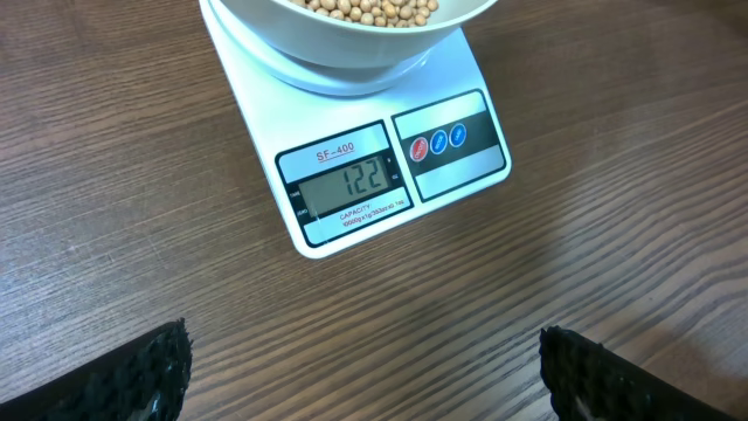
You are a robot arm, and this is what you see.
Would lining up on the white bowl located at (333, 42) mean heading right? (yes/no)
no
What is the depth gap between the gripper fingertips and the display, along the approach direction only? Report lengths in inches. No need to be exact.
5
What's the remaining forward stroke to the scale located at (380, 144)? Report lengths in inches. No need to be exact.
6
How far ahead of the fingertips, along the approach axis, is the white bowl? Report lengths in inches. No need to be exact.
4
